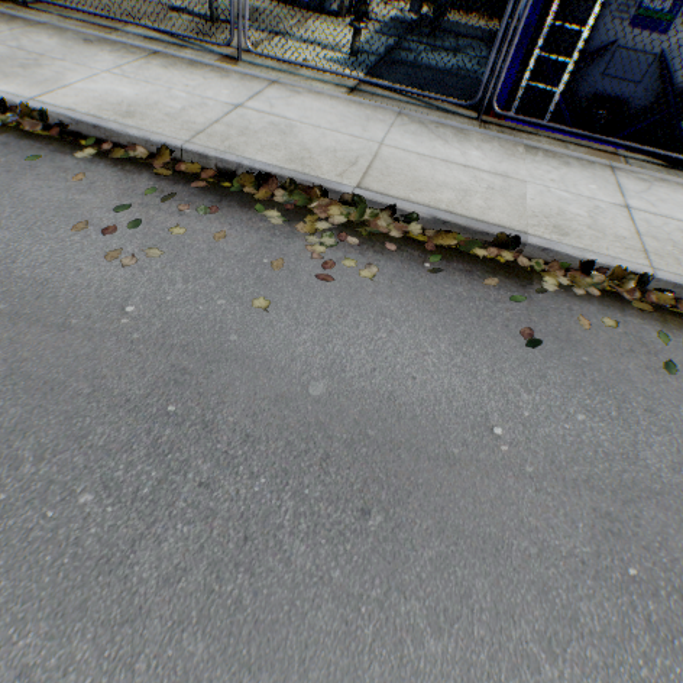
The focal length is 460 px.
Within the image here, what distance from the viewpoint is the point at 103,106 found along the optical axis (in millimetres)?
5299

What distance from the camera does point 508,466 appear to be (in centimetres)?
282

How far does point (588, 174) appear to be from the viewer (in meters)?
6.19

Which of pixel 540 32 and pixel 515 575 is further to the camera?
pixel 540 32

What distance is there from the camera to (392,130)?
20.4ft

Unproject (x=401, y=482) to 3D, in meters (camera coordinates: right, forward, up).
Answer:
(0.34, 2.60, -0.81)

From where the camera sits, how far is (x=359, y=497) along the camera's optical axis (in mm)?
2490

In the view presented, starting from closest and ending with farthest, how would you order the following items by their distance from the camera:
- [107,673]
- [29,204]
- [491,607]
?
[107,673]
[491,607]
[29,204]

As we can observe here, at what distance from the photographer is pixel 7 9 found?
7.50m

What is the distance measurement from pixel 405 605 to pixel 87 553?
1502 millimetres

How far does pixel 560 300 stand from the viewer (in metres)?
4.29

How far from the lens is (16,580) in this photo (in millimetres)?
1897

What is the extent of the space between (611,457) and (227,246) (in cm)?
330

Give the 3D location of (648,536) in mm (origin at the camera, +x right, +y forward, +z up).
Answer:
(1732, 2633, -1107)

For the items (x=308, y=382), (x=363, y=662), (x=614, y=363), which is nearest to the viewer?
(x=363, y=662)

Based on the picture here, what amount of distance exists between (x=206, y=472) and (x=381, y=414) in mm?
1135

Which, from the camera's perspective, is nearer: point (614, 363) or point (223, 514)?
point (223, 514)

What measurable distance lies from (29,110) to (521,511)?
20.0 feet

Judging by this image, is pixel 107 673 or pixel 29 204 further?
pixel 29 204

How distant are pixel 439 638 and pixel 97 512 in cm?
172

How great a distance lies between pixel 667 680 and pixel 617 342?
8.36 ft

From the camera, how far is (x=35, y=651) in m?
1.73

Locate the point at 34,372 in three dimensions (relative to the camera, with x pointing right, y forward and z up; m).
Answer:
(-1.87, 2.72, -0.19)
